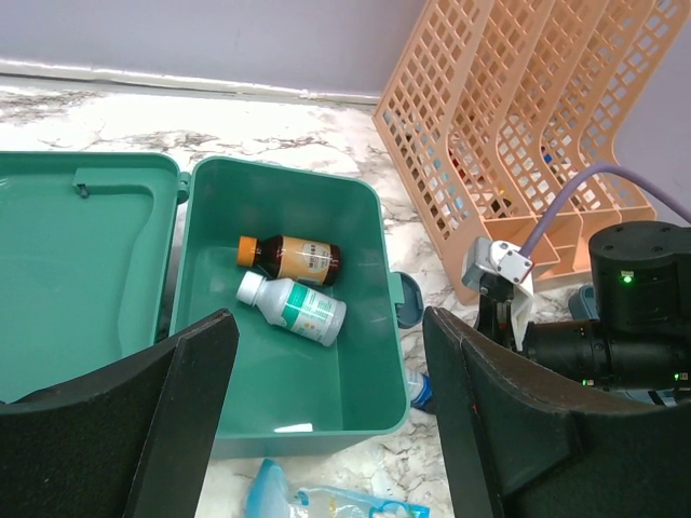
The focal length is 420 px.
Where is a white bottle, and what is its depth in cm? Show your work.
Pixel: (288, 304)
Edge pixels: (239, 285), (341, 326)
Apparent size = √((341 - 239)² + (326 - 285)²) = 110 px
Actual size ≈ 9.9 cm
Depth = focal length × actual size / apparent size = 420 × 9.9 / 110 = 37.8 cm
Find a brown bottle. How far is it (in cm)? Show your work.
Pixel: (286, 258)
Edge pixels: (237, 250), (339, 266)
Apparent size = √((339 - 237)² + (266 - 250)²) = 103 px
Actual size ≈ 9.9 cm
Depth = focal length × actual size / apparent size = 420 × 9.9 / 103 = 40.4 cm
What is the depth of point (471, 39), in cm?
44.0
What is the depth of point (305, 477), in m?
0.35
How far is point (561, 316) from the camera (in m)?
0.55
